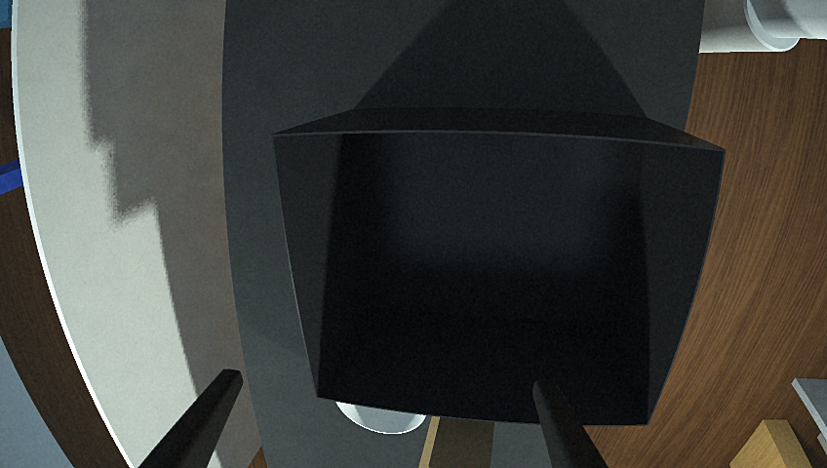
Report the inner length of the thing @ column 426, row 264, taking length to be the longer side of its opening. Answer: ~32 cm
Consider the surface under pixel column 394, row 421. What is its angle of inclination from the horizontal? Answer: ~88°
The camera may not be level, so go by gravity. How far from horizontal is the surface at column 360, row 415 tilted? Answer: ~89°
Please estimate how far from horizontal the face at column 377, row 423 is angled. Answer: ~89°
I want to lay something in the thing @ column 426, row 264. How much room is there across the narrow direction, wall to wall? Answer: ~25 cm
